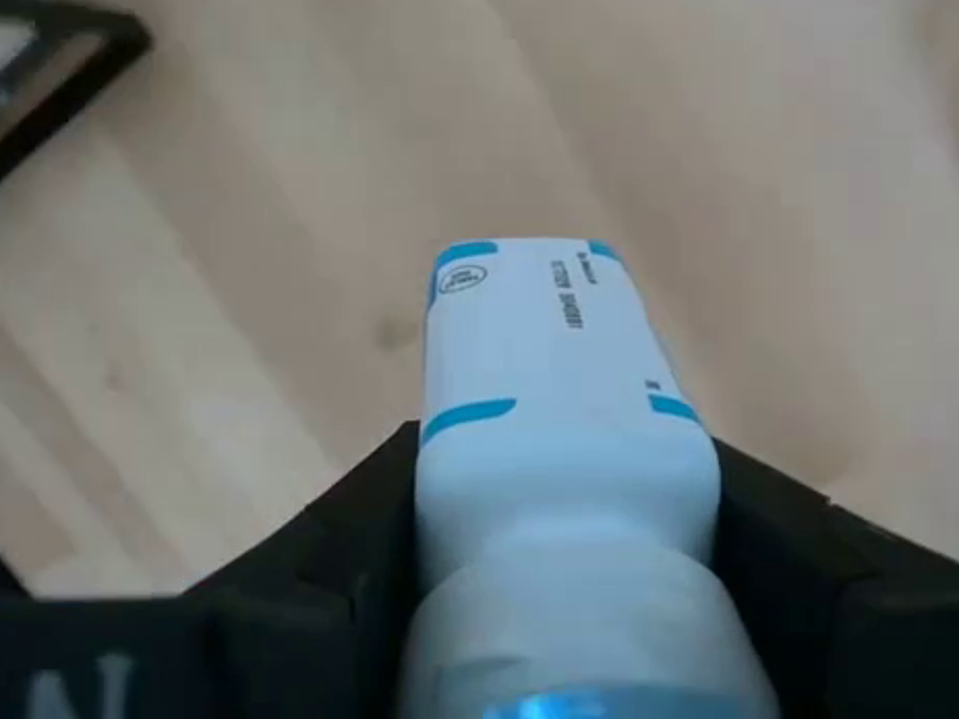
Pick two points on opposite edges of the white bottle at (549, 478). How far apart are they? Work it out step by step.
Actual size ~ 3.4 cm
Edge pixels: (417, 478), (717, 478)
Size in the image = 717 - 417 = 300 px
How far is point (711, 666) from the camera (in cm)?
5.8
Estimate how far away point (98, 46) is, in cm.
20.9
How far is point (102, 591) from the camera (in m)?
0.312
